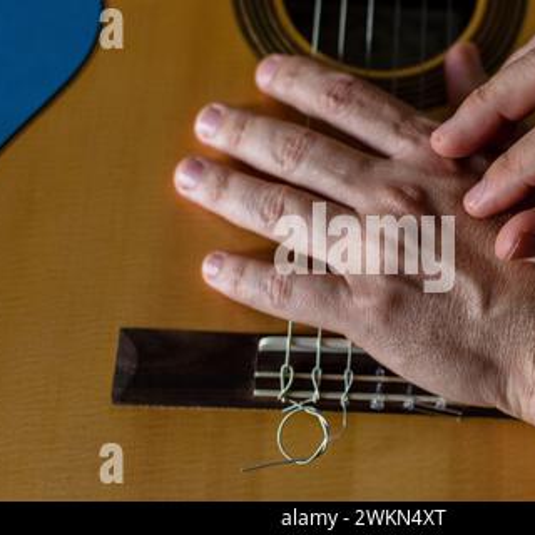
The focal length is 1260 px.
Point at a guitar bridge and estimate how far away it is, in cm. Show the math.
Position in the image: (259, 373)
Opposite edges: (119, 360), (497, 413)
Apparent size = √((497 - 119)² + (413 - 360)²) = 382 px
Real size ≈ 15.5 cm
Distance from the camera = focal length × real size / apparent size = 1260 × 15.5 / 382 = 51.1 cm
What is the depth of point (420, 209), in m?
0.517
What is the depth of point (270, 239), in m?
0.535
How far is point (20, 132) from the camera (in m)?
0.543
